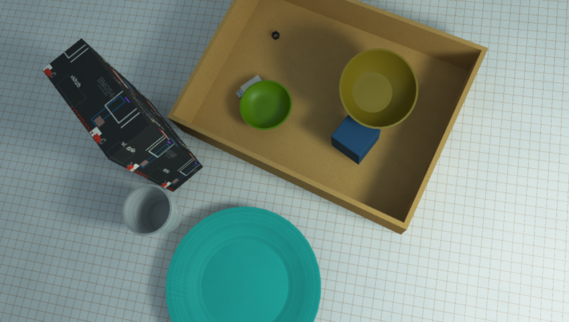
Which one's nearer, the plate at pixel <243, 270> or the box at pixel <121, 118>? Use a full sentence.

The nearer to the camera, of the plate at pixel <243, 270> and the box at pixel <121, 118>, is the box.

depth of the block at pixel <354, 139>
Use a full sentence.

The distance from the camera to the block at pixel <354, 139> comes out to 707 millimeters.

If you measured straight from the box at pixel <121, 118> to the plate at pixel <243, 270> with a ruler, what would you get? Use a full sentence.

From the box at pixel <121, 118> to the plate at pixel <243, 270> it is 305 millimeters.

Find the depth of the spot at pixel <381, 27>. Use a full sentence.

In camera coordinates, the spot at pixel <381, 27> has a depth of 769 millimeters.

